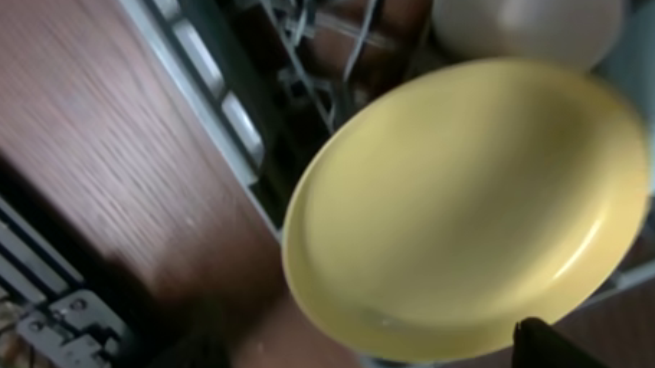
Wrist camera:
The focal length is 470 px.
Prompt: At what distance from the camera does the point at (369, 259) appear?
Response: 0.253m

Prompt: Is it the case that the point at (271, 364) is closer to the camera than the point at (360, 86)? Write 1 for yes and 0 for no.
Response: 0

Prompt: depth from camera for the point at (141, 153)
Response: 0.330m

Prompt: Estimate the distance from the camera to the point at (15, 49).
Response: 0.299m

